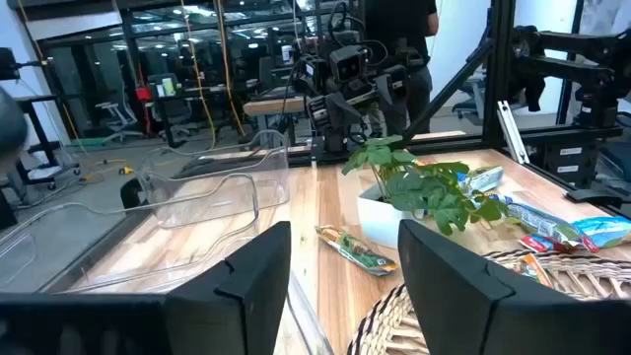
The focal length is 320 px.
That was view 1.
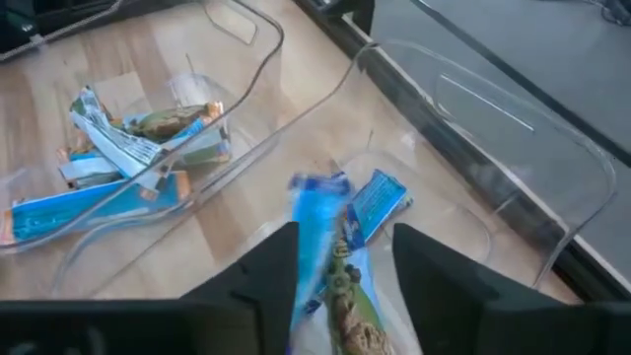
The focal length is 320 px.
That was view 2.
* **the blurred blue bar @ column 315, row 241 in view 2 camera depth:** 223 millimetres.
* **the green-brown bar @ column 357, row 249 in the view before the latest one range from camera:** 410 millimetres.
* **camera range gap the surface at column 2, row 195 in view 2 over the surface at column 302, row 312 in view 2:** 47 millimetres.
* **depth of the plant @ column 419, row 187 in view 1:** 354 millimetres.
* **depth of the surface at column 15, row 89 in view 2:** 345 millimetres.
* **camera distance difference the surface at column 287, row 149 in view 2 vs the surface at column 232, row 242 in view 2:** 51 millimetres.
